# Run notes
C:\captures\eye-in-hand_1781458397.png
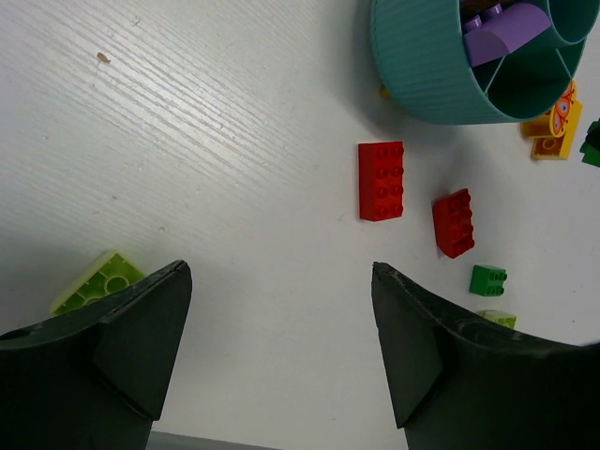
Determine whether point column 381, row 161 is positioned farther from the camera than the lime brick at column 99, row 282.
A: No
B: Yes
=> B: Yes
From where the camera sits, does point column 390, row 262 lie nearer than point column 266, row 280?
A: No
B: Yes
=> A: No
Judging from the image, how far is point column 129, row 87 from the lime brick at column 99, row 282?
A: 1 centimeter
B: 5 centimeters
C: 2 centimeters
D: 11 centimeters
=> D: 11 centimeters
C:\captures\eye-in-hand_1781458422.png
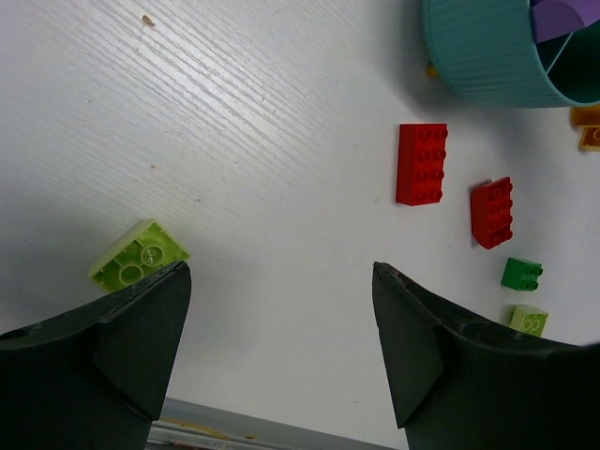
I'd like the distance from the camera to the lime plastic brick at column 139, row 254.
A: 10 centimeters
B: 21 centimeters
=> B: 21 centimeters
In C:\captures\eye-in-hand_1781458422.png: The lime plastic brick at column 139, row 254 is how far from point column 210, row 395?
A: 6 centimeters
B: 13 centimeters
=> B: 13 centimeters
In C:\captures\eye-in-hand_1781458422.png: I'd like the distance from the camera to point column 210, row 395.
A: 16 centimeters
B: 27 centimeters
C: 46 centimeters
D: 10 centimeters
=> B: 27 centimeters
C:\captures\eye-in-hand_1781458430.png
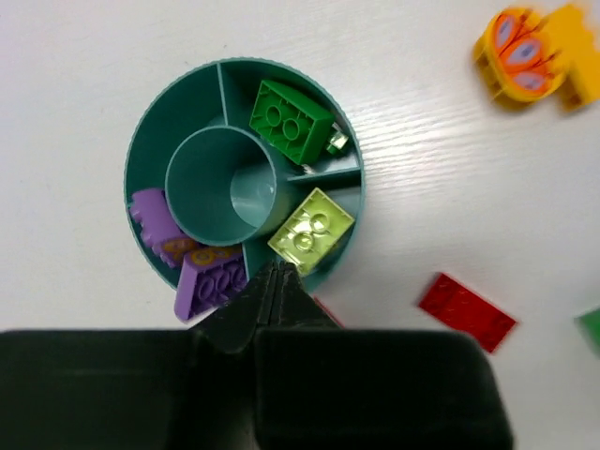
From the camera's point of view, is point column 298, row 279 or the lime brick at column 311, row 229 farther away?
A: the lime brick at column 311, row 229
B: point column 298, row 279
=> A: the lime brick at column 311, row 229
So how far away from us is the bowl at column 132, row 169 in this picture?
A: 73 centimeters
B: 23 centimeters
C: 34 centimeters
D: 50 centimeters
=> B: 23 centimeters
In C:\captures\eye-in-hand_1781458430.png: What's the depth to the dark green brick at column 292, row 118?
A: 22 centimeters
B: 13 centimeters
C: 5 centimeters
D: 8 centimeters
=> A: 22 centimeters
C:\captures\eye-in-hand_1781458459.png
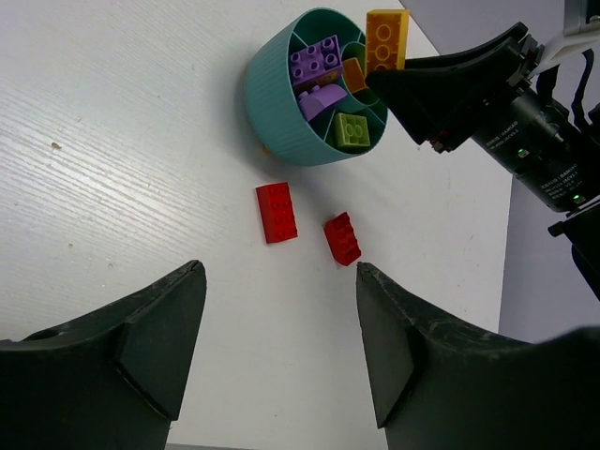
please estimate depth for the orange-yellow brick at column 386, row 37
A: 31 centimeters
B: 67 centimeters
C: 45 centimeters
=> A: 31 centimeters
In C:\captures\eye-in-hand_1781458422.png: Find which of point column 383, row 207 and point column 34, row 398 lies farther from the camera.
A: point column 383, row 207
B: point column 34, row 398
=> A: point column 383, row 207
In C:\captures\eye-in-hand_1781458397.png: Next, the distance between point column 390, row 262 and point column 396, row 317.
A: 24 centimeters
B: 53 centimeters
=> A: 24 centimeters
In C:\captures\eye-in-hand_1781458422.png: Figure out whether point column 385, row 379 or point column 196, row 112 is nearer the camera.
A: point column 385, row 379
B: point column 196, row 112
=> B: point column 196, row 112
